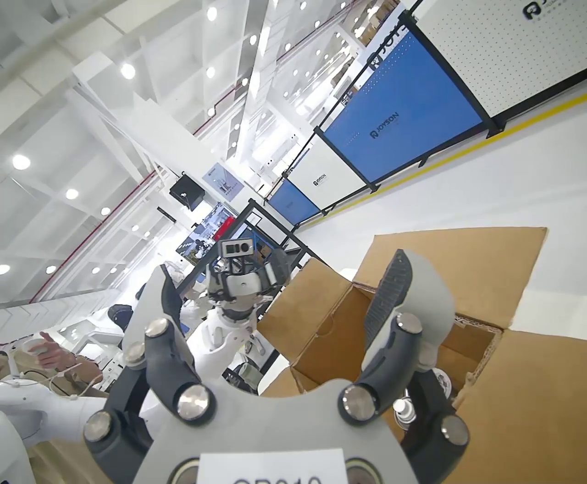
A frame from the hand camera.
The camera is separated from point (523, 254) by 8.5 inches.
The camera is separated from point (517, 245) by 9.0 inches.
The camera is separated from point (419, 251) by 13.8 inches.
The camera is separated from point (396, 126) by 84.9 inches.
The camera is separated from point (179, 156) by 137.8 inches.
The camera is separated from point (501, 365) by 7.3 inches.
